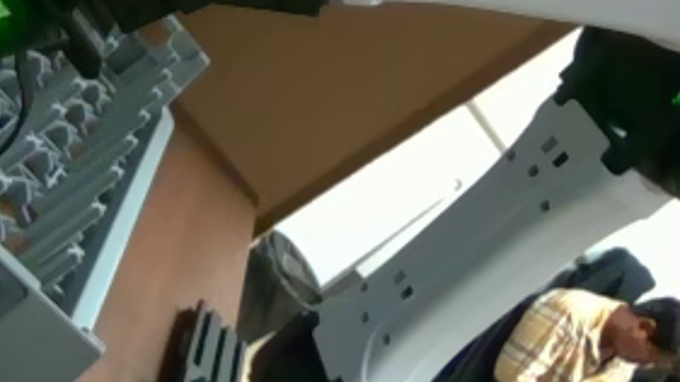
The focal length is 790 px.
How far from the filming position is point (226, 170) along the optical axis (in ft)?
3.121

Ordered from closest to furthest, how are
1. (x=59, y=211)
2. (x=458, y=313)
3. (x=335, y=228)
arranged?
(x=458, y=313)
(x=59, y=211)
(x=335, y=228)

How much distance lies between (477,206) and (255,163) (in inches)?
23.00

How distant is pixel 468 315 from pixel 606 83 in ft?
0.443

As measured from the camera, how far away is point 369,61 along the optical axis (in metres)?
0.902

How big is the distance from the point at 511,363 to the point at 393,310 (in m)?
1.887

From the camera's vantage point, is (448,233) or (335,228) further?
(335,228)

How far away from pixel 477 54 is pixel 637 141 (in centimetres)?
58.3

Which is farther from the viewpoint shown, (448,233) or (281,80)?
(281,80)

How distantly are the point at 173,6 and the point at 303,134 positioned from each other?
0.732 metres

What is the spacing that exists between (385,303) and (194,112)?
55.3cm

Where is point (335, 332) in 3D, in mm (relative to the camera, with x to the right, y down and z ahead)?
(-2, 79, 442)

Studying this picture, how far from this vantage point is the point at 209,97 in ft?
2.987

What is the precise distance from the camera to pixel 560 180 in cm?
36.6

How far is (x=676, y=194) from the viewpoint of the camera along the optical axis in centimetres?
33.4

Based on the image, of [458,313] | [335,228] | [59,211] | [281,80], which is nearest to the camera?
[458,313]

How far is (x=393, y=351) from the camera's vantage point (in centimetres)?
41.7

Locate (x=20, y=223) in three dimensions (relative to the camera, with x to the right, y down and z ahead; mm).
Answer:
(-196, 20, 486)

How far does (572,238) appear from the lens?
371 mm

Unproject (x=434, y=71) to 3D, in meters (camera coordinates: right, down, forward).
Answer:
(0.110, -0.140, 0.912)

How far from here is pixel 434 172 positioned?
9.032ft

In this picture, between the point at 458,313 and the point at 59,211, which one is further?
the point at 59,211

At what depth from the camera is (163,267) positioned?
683 mm
